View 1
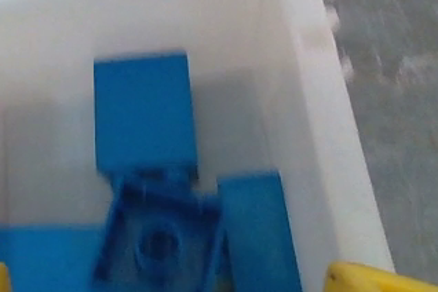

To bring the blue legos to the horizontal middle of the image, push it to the right.
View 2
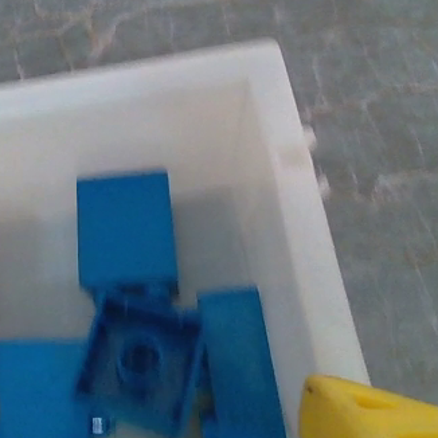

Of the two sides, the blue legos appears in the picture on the left.
